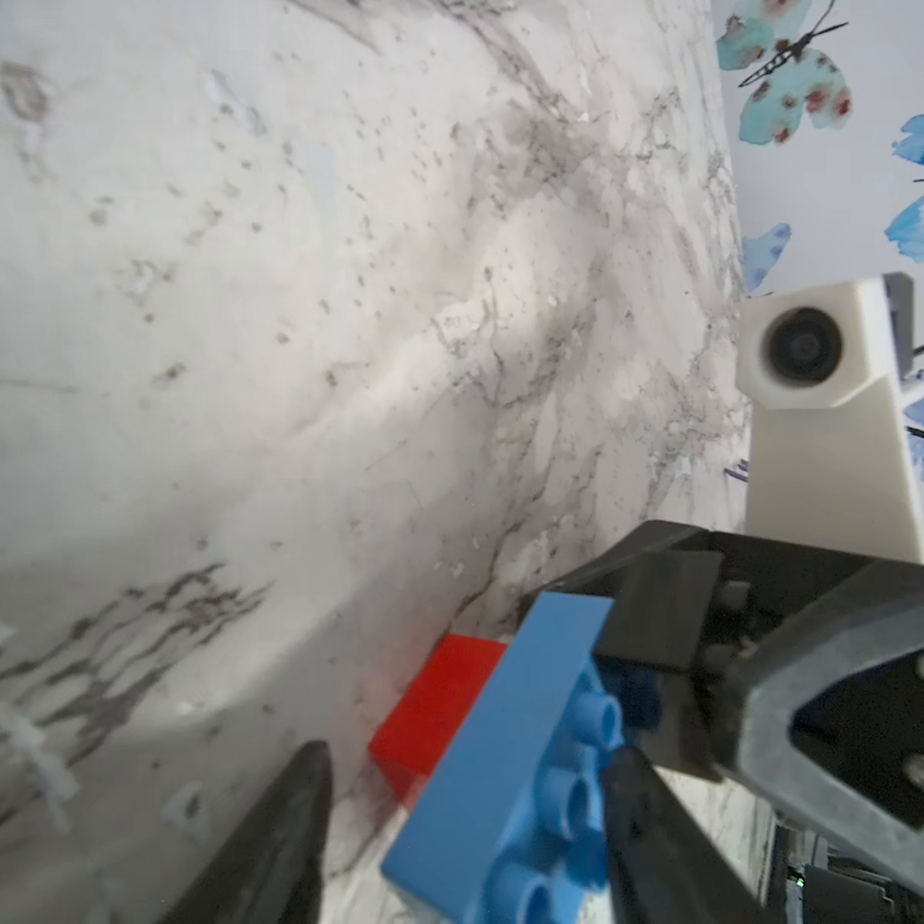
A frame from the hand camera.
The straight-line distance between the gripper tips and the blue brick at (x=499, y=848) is 2.1 centimetres.
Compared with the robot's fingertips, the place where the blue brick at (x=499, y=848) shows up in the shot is lower.
